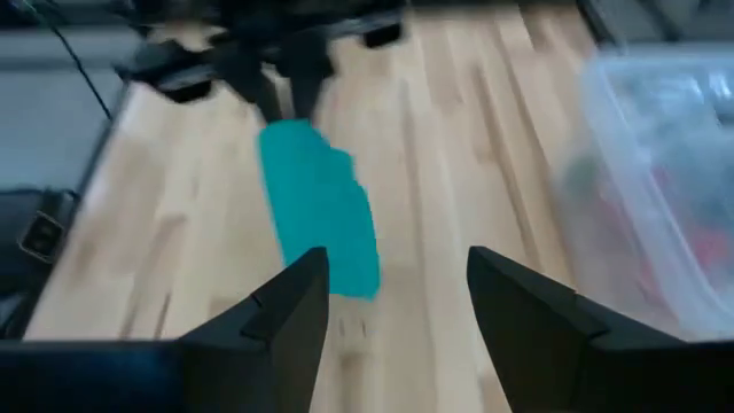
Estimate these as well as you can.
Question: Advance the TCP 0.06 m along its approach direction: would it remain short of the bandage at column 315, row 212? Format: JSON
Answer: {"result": true}

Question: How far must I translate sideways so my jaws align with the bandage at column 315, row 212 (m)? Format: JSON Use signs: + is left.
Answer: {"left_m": 0.043}

